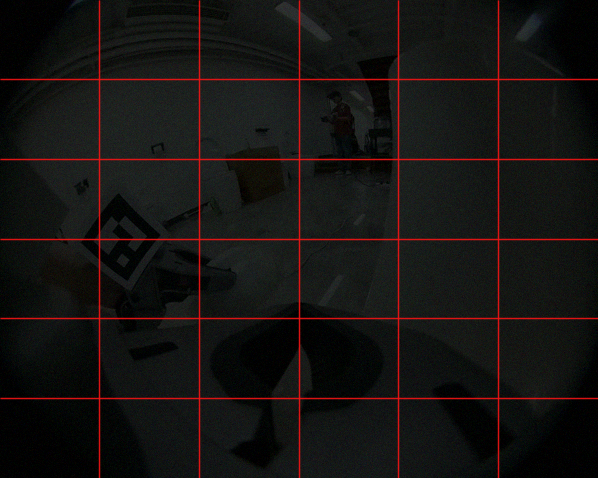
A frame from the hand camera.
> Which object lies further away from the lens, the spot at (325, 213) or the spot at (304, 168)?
The farther one is the spot at (304, 168).
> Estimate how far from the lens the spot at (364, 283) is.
Depth: 512 mm.
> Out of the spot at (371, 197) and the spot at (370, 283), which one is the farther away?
I think the spot at (371, 197).
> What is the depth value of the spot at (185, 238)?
Roughly 1109 mm from the viewpoint.
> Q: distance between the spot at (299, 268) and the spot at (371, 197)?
It comes to 1109 mm.
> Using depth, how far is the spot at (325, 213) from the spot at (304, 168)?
About 1870 mm, straight-line.
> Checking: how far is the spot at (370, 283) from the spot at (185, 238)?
About 1480 mm apart.
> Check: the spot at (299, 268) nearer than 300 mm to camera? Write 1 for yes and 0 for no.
0
